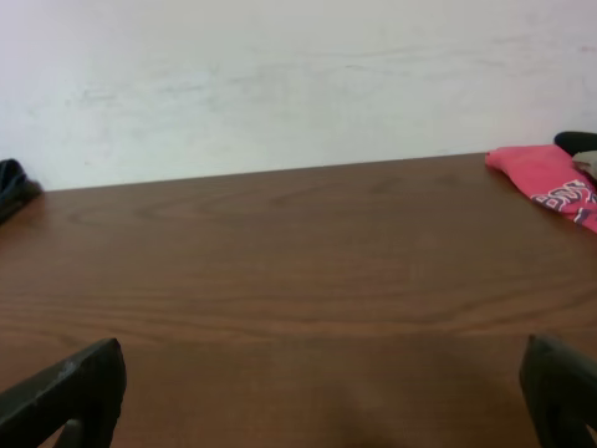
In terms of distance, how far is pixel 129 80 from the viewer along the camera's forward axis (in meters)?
0.570

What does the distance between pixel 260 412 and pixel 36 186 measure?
62.0 cm

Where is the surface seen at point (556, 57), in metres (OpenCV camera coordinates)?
(0.324, -0.208, 0.483)

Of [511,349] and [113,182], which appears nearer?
[511,349]

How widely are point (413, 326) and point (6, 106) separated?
26.27 inches

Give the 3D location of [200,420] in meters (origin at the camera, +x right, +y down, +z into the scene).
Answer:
(-0.066, 0.134, 0.280)

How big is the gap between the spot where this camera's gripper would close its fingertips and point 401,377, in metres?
0.211

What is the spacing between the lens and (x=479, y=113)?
0.530 metres

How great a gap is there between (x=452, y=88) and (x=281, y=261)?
32.1cm

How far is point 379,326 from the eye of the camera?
32.4 centimetres

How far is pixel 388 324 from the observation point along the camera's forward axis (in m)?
0.325

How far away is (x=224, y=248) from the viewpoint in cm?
46.4

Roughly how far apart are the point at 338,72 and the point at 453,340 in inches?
14.34

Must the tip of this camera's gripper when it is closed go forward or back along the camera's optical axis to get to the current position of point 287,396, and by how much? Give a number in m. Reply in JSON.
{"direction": "forward", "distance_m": 0.190}

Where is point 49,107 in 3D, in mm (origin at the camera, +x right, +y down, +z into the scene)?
(-369, -173, 615)

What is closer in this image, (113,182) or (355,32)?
(355,32)

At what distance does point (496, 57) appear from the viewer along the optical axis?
0.491 m

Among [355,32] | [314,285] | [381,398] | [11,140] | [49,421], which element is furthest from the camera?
[11,140]

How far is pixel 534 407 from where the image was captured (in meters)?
0.086

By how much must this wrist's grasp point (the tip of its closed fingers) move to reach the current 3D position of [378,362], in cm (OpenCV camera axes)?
(5.5, 6.8, 20.0)

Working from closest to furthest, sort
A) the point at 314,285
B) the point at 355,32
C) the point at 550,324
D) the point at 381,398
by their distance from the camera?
the point at 381,398, the point at 550,324, the point at 314,285, the point at 355,32

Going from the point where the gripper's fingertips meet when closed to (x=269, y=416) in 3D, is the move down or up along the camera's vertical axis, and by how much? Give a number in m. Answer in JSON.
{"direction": "down", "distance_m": 0.095}

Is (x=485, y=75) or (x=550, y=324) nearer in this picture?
(x=550, y=324)

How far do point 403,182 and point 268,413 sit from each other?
0.358 metres

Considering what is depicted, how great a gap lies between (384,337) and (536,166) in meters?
0.327

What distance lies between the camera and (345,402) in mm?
272

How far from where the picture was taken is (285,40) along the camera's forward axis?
50.6 centimetres
